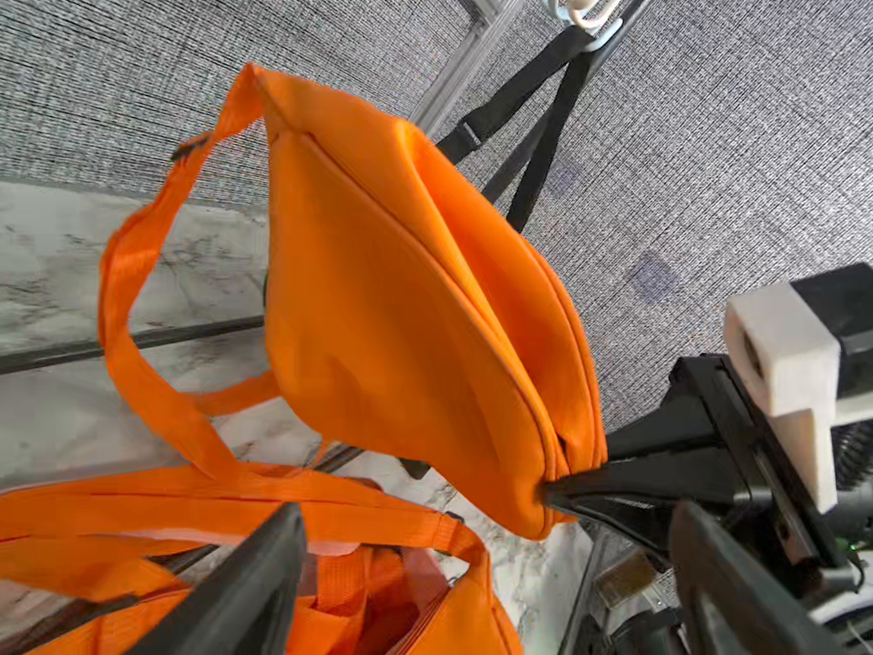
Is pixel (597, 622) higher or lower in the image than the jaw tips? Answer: lower
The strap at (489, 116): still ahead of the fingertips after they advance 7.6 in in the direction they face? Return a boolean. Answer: true
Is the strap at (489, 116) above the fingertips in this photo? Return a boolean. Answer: true
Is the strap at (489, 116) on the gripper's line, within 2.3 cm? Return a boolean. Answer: false
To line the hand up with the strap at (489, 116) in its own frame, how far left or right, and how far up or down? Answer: right by 0.4 in; up by 1.4 in
